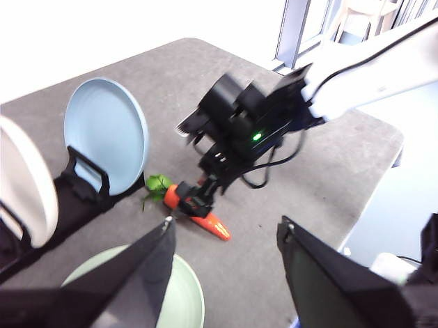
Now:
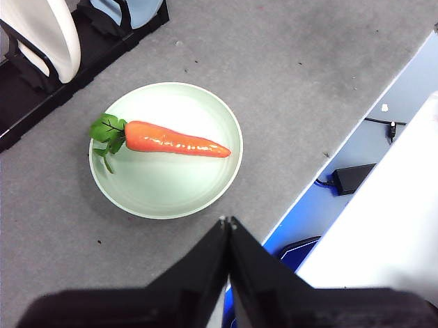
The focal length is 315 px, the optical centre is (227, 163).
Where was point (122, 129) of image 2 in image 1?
hidden
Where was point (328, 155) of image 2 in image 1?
[290, 321]
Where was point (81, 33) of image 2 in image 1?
[62, 197]
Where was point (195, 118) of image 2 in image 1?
hidden
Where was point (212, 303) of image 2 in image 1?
on the gripper
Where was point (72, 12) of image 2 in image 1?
[54, 178]
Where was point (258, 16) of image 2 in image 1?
hidden
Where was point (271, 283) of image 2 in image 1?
on the gripper
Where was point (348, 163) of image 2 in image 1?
hidden
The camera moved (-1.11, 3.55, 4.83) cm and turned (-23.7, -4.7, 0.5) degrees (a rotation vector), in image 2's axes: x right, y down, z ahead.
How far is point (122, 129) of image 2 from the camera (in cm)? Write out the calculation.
In image 1: hidden, so can't triangulate
Estimated depth ≈ 41.8 cm
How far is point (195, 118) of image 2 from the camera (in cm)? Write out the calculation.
In image 1: hidden, so can't triangulate
Estimated depth ≈ 45.2 cm
